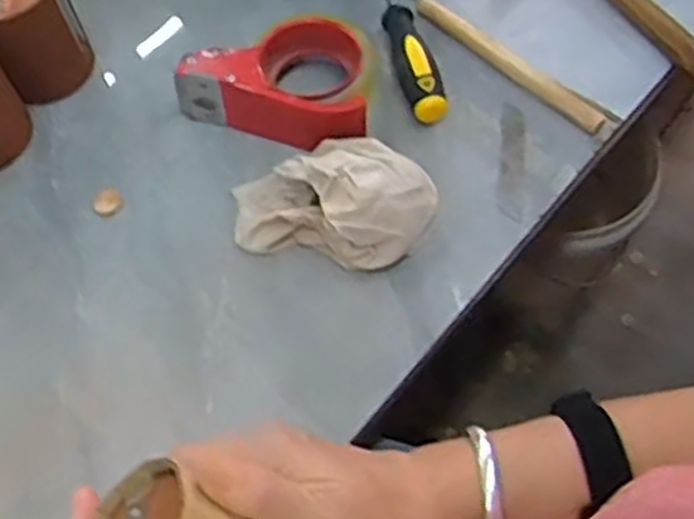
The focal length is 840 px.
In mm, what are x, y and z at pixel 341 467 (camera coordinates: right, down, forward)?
(-3, 99, 410)

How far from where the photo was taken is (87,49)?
2.267ft

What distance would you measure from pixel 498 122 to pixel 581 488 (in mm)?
326

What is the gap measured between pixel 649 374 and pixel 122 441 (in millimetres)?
1061

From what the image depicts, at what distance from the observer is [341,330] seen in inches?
23.31

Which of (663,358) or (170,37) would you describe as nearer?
(170,37)

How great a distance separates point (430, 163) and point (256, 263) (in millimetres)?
152

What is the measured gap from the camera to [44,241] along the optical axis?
0.626 metres

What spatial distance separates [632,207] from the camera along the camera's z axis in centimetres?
107.3

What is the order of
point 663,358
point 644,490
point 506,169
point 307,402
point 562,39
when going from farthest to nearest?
1. point 663,358
2. point 562,39
3. point 506,169
4. point 307,402
5. point 644,490

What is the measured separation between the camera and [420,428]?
128.8 centimetres

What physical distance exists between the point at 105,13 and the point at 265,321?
331 millimetres

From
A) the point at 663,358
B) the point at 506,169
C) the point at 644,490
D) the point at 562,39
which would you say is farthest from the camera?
the point at 663,358

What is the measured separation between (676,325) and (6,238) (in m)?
1.086

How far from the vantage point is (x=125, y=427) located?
560mm

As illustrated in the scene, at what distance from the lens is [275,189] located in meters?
0.619

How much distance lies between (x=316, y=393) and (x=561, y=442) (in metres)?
0.193

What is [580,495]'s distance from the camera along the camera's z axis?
1.371 ft

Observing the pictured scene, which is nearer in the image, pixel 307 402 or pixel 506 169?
pixel 307 402

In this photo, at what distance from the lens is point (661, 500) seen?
1.059 feet

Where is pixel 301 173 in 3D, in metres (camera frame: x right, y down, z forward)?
(-0.032, -0.062, 0.595)

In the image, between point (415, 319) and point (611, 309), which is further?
point (611, 309)

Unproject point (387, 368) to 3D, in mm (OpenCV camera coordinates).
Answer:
(28, 74, 583)
